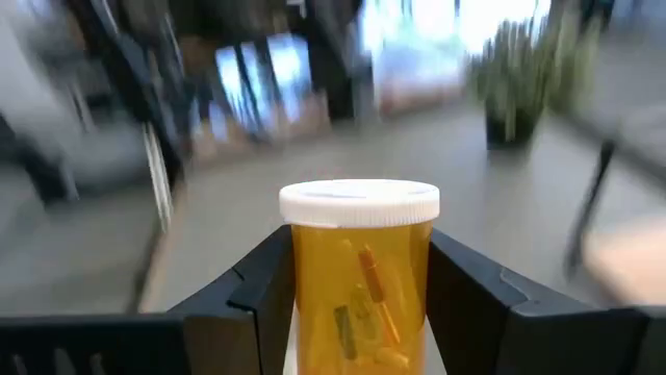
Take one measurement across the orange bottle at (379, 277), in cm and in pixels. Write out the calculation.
True size ≈ 3.4 cm
Opposite edges: (296, 277), (426, 277)
Apparent size = 426 - 296 = 130 px
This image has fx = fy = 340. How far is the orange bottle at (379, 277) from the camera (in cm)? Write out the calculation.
Depth = focal length × true size / apparent size = 340 × 3.4 / 130 = 8.9 cm
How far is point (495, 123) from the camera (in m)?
0.541
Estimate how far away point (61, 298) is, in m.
0.487
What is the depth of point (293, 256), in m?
0.089
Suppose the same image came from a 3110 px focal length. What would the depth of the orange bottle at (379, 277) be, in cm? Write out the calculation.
Depth = focal length × true size / apparent size = 3110 × 3.4 / 130 = 81.3 cm
